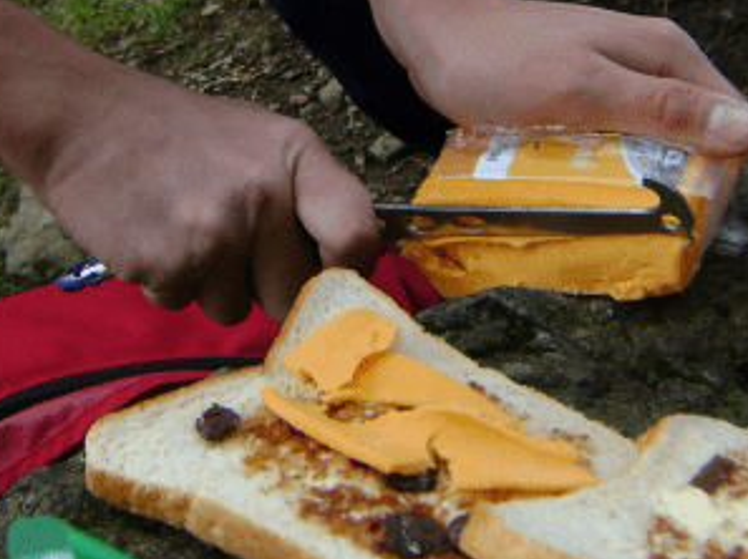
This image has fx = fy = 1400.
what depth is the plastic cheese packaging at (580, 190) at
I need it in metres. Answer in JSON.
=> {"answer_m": 0.367}
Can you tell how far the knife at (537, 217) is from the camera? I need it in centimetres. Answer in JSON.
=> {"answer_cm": 37.3}
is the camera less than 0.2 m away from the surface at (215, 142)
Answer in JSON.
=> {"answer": false}
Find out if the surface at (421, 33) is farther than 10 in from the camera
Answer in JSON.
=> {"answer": true}
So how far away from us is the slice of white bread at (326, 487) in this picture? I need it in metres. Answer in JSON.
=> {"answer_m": 0.334}
